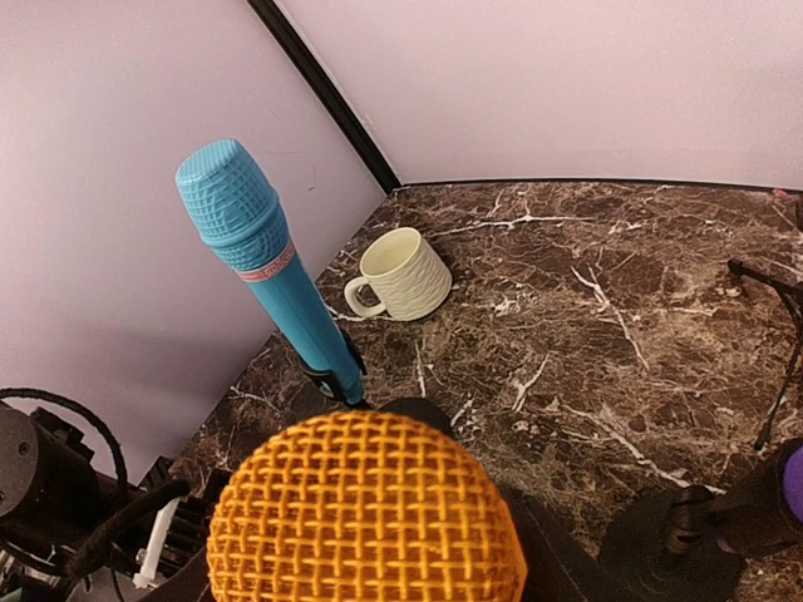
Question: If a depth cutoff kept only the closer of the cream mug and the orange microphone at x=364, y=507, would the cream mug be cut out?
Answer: yes

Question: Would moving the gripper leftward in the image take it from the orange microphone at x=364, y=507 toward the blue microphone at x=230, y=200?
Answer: yes

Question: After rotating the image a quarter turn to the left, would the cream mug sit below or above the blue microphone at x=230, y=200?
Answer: above

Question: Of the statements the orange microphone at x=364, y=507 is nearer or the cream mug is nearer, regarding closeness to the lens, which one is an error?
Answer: the cream mug is nearer

